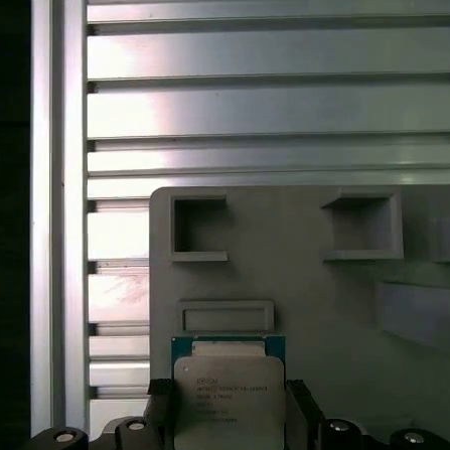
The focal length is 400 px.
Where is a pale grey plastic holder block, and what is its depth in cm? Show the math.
Location: (365, 375)
Edges: (326, 186), (326, 411)
Span in the image = 411 − 186 = 225 px
Physical span ≈ 14.0 cm
Distance from the camera = focal length × physical span / span in the image = 400 × 14.0 / 225 = 24.9 cm
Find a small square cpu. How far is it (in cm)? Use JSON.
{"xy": [230, 379], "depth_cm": 15.1}
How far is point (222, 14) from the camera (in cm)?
26.7
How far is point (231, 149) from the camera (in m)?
0.263
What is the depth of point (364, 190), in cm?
21.5
